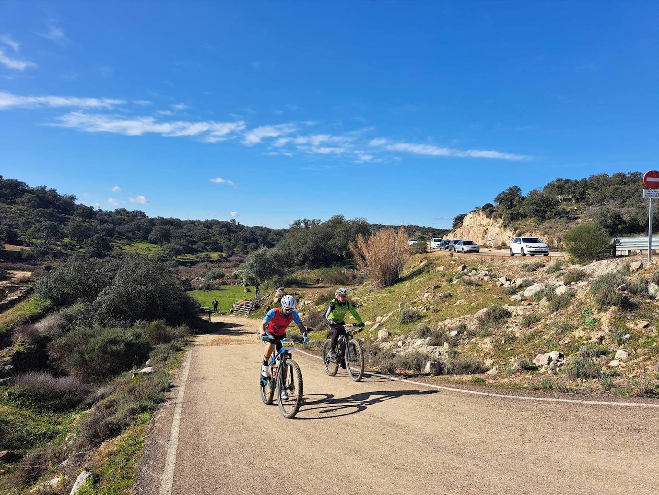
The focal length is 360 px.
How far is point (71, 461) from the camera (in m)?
5.375
